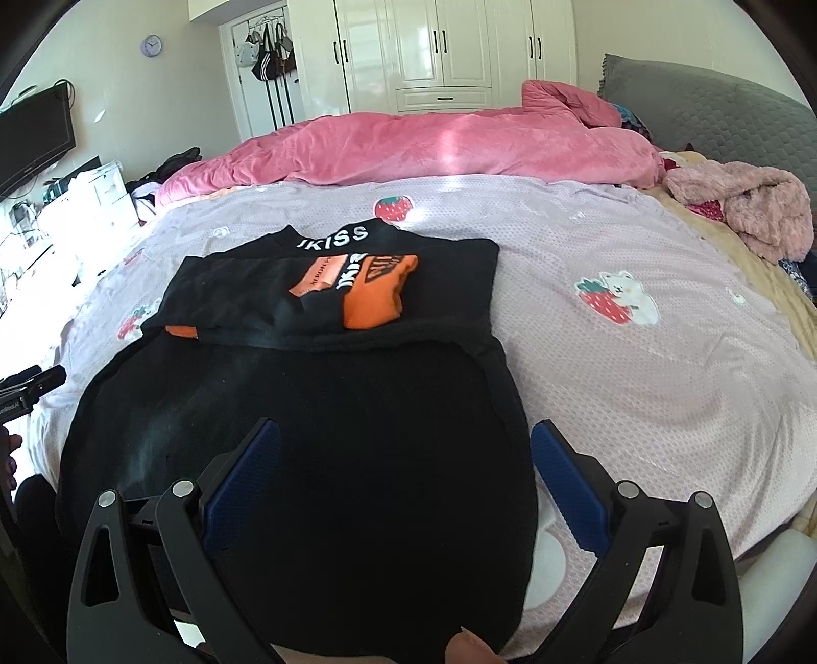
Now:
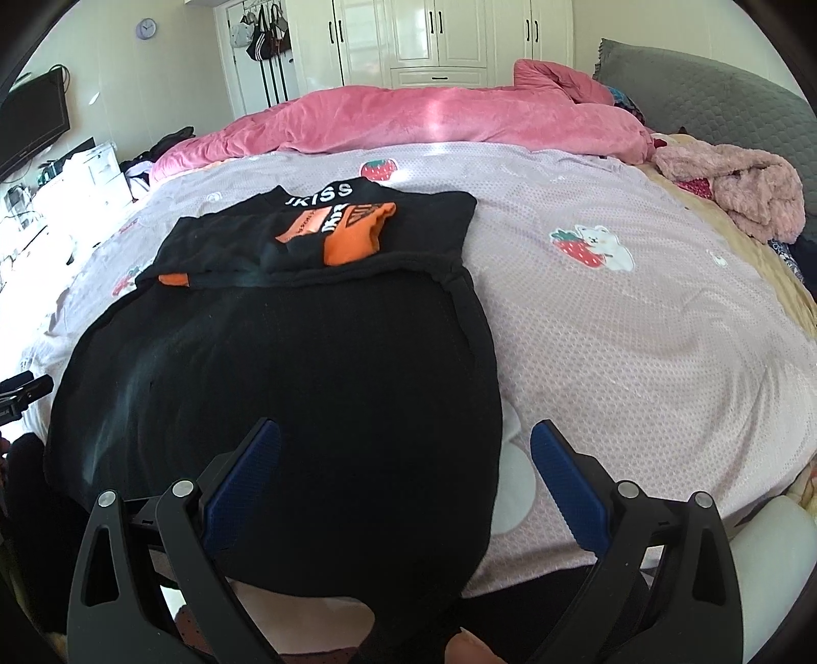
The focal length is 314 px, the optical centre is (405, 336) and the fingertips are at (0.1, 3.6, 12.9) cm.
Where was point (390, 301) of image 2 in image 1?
[419, 378]
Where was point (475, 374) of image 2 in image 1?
[511, 465]
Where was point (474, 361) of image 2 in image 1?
[510, 452]
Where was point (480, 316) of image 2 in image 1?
[514, 399]
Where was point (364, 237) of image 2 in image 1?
[387, 297]
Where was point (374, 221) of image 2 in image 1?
[396, 280]
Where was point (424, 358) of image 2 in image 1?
[459, 447]
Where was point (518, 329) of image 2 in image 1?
[553, 412]
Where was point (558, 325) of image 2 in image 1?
[591, 402]
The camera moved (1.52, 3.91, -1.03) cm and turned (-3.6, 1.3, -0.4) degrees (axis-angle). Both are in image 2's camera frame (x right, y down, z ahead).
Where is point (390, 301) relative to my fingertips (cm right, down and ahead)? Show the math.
Match in image 1: (419, 378)
Lens distortion: small
Without the rotation = (419, 378) rotated by (3.6, -1.3, 0.4) degrees = (412, 358)
Shift in y = 358 - 301 = 57 px
Pixels from centre = 358 - 336 = 22 px
Depth = (focal length * move down - pixels from centre * move ahead) / shift = (314 * 3.91 - 22 * (-1.03)) / 57 = (1227.74 - (-22.66)) / 57 = 1250.4 / 57 = 21.9 cm
Right of the camera = (x - centre x) * depth / focal length = (390 - 405) * 21.9 / 314 = -1.0 cm
Down from the camera = (y - centre y) * depth / focal length = (301 - 336) * 21.9 / 314 = -2.4 cm
From the fingertips = (right, down, depth) - fingertips = (-1.0, -2.4, 21.9) - (0.1, 3.6, 12.9) = (-1.1, -6.0, 9.0) cm
Would closing now pinch that exact spot? no
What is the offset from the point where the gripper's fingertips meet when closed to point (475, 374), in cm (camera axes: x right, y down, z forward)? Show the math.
Match in image 1: (511, 465)
Lens distortion: too large to triangulate
Depth by eye ~ 16.4 cm
Right of the camera = (x - centre x) * depth / focal length = (475 - 405) * 16.4 / 314 = 3.7 cm
Down from the camera = (y - centre y) * depth / focal length = (374 - 336) * 16.4 / 314 = 2.0 cm
From the fingertips = (right, down, depth) - fingertips = (3.7, 2.0, 16.4) - (0.1, 3.6, 12.9) = (3.6, -1.6, 3.5) cm
Would closing now pinch that exact spot? no
